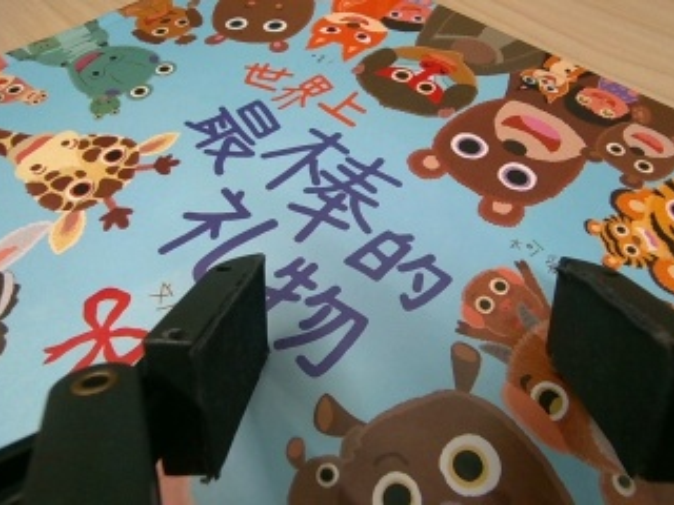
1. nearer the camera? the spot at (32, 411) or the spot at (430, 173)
the spot at (32, 411)
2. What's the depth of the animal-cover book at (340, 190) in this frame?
13.3 cm
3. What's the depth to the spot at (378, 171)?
13.7 cm
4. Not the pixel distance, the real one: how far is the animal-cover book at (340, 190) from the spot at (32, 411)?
9.0 cm
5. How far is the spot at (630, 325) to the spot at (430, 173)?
8.0 cm
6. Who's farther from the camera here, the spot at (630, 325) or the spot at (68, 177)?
the spot at (68, 177)
